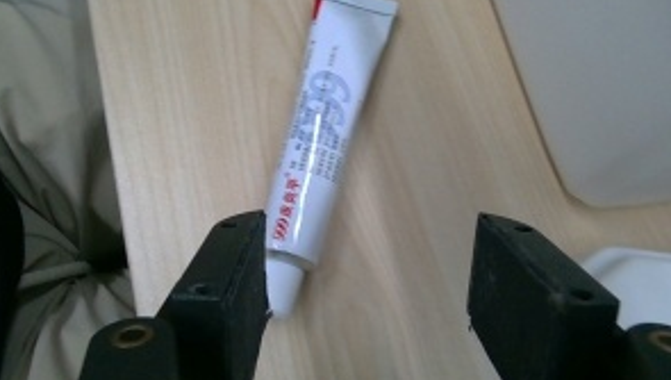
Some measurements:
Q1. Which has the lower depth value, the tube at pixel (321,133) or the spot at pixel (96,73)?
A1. tube at pixel (321,133)

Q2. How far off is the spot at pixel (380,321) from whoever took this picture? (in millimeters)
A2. 170

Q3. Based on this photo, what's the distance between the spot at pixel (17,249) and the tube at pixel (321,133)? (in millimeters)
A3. 198

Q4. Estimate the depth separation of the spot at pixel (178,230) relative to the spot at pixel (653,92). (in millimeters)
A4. 47

